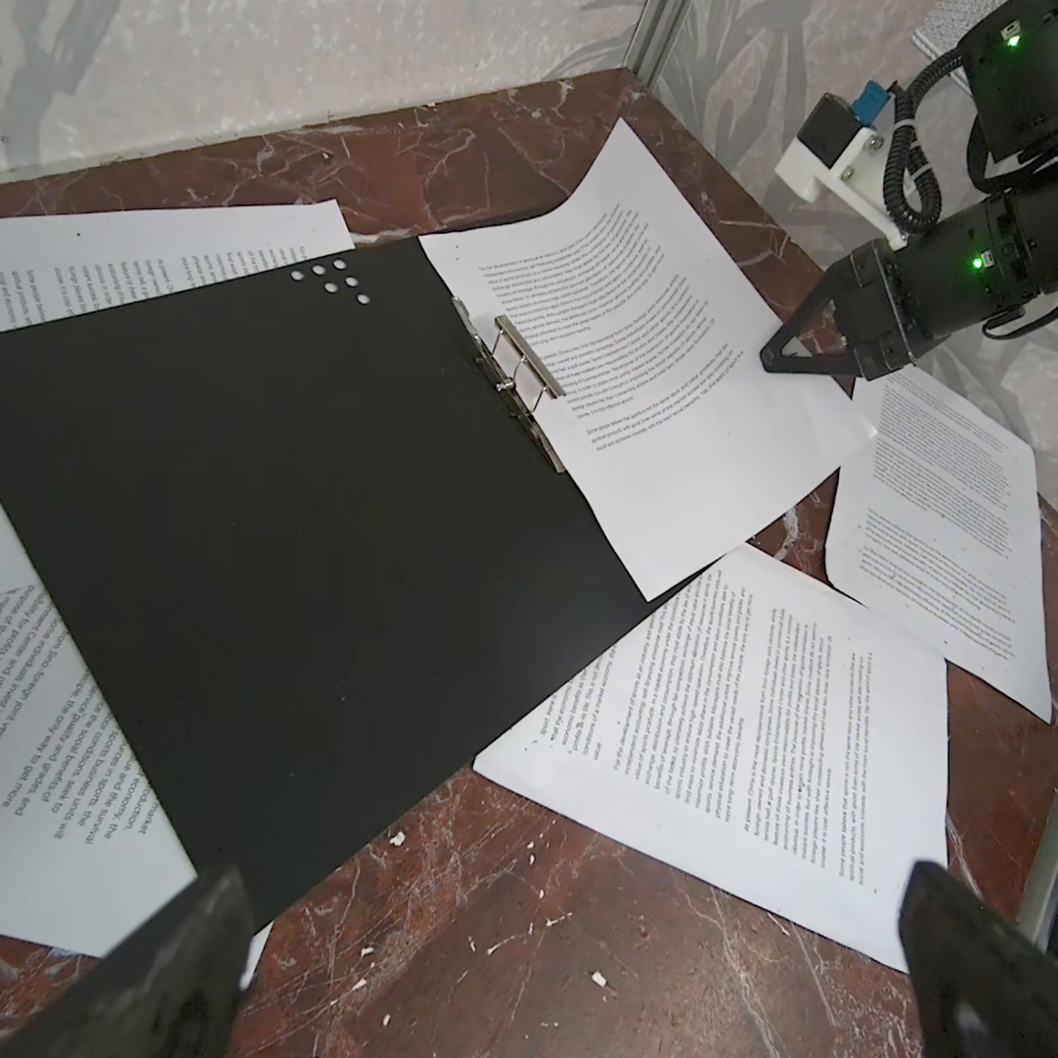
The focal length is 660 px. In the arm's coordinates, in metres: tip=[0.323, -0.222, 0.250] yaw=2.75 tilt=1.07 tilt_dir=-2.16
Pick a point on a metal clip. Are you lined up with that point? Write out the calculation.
Metal clip: pixel (517, 367)
Going straight down, the gripper lands at: (381, 953)
Error right in the image ≈ 0.039 m
Error up in the image ≈ 0.309 m
Image right, in the arm's axes = (cos(yaw), sin(yaw)) = (cos(2.75), sin(2.75)) = (-0.924, 0.382)
Image up, in the arm's axes = (-sin(yaw), cos(yaw)) = (-0.382, -0.924)
Move = error right * image right + error up * image up = 0.039 * (-0.924, 0.382) + 0.309 * (-0.382, -0.924) = (-0.154, -0.271) m
Goal = tip + move = (0.323, -0.222) + (-0.154, -0.271) = (0.169, -0.493) m
Distance to move = sqrt((-0.154)^2 + (-0.271)^2) = 0.312 m
Lined up (within 0.02 m)? 0.312 >= 0.02, so no
